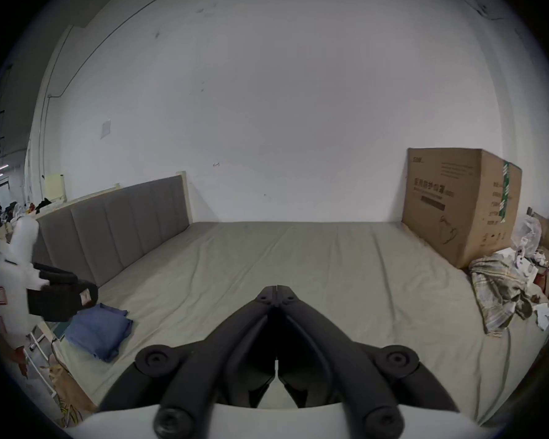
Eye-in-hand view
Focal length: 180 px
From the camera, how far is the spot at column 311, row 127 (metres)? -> About 0.914m
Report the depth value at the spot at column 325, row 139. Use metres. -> About 0.927m
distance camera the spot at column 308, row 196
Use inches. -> About 41.6in
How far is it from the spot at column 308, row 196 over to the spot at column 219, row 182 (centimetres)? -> About 58.7cm
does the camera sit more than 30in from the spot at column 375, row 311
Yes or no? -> No
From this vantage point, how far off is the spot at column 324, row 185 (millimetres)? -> About 1020mm
